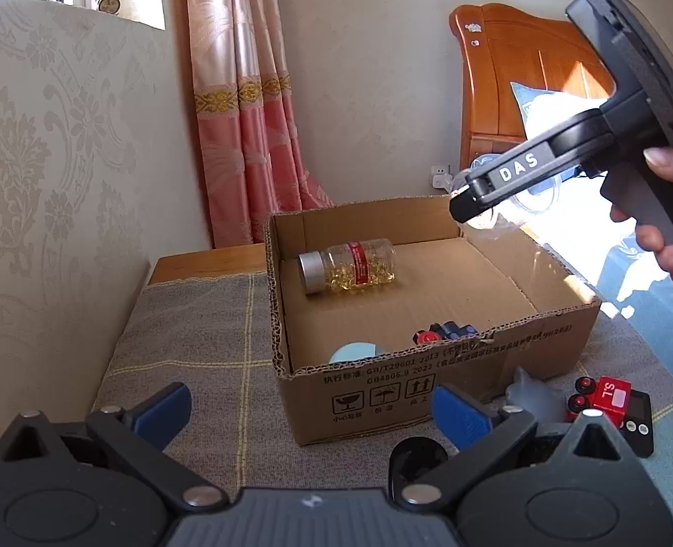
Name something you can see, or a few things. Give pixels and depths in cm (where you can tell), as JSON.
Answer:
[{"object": "capsule bottle", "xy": [351, 265], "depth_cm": 35.3}, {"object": "red toy truck", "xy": [608, 397], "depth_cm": 21.7}, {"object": "cardboard box", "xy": [416, 377], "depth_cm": 22.7}, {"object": "pale blue ball", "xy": [356, 352]}, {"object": "grey checked cloth", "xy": [196, 342], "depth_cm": 33.0}]

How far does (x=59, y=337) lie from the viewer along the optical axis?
0.24 m

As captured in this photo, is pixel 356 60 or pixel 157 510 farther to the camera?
pixel 356 60

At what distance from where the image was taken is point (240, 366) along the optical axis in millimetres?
313

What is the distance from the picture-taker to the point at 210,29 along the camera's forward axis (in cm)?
65.2

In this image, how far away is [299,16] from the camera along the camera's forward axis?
1.12m

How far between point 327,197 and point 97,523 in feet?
4.61

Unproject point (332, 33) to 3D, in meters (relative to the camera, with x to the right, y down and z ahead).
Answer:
(0.000, -0.895, 1.182)

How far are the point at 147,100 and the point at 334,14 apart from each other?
98.9 cm

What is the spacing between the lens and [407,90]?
1337mm

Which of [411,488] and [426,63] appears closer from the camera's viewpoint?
[411,488]

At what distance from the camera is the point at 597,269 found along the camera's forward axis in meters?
0.74

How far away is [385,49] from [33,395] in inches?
58.05

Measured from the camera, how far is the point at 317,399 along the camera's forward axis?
0.712 ft

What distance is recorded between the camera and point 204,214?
2.939 ft

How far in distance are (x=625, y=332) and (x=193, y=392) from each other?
44.8 cm

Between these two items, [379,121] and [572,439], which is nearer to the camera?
[572,439]

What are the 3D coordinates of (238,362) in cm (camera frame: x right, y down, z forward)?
(-8.7, 7.9, 31.7)
